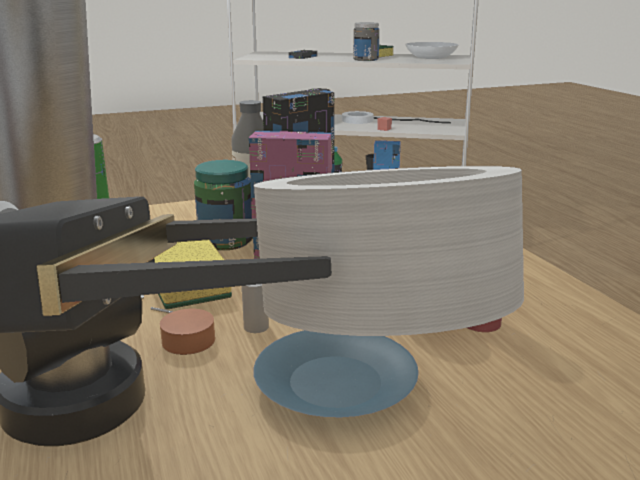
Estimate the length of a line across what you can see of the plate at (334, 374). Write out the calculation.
Physical span ≈ 13.8 cm
Edges: (253, 368), (416, 381)
Apparent span = √((416 - 253)² + (381 - 368)²) = 164 px
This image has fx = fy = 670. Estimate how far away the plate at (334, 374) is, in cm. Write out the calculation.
Distance = focal length × physical span / apparent span = 670 × 13.8 / 164 = 56.4 cm
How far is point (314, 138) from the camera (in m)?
0.761
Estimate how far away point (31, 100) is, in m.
0.417
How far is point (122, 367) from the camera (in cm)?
54.5
